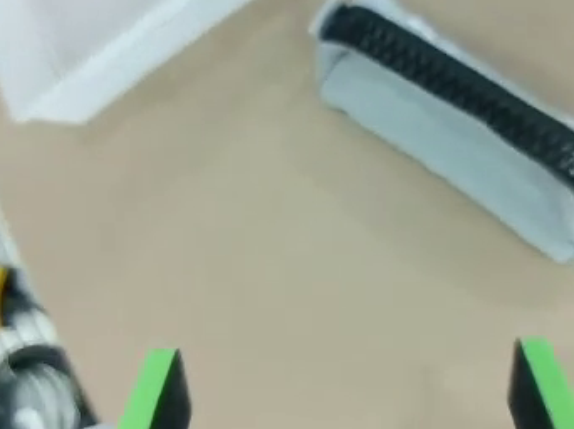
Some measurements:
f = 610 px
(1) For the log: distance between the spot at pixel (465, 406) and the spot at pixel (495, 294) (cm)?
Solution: 7.8 cm
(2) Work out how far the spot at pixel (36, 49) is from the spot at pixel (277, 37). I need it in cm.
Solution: 21.0 cm
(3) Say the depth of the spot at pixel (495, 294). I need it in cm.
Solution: 38.1 cm
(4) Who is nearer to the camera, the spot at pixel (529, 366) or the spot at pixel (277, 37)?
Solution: the spot at pixel (529, 366)
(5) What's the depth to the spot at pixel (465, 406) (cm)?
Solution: 38.1 cm
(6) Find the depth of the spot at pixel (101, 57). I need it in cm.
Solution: 39.1 cm
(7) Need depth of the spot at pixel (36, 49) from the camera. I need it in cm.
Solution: 47.4 cm
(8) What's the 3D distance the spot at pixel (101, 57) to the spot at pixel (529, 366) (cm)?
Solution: 35.3 cm
